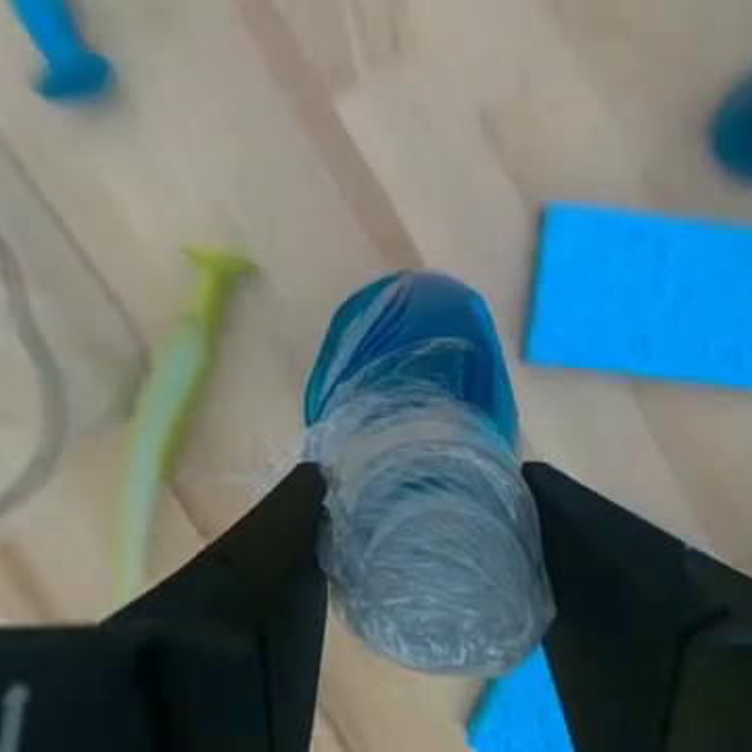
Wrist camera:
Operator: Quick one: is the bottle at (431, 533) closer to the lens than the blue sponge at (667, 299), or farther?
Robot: closer
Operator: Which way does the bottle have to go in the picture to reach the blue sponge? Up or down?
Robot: up
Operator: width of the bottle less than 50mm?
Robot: yep
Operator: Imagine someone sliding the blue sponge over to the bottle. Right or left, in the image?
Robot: left
